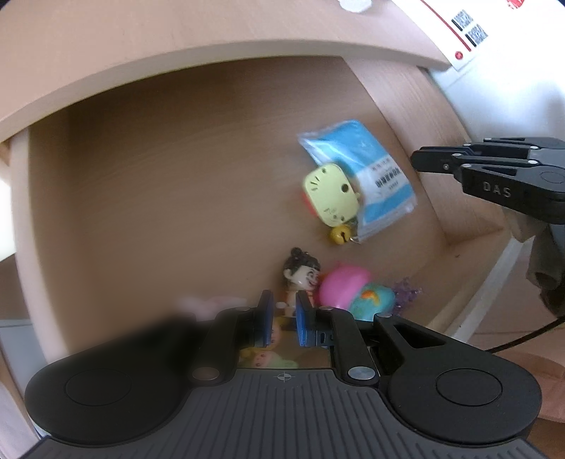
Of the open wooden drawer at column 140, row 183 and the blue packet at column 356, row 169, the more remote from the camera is the blue packet.
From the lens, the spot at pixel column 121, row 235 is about 18.7 centimetres away.
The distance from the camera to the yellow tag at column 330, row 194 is 23.0 centimetres.
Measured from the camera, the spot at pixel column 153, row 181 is 20.7 centimetres away.
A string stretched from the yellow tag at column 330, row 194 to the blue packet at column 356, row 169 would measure 3.9 centimetres.
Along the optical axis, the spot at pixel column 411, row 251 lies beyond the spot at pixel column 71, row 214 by 11.5 centimetres.
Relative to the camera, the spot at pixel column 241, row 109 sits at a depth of 25.4 centimetres.
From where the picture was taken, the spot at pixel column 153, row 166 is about 20.9 centimetres away.
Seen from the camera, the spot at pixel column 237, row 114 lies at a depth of 25.1 centimetres.
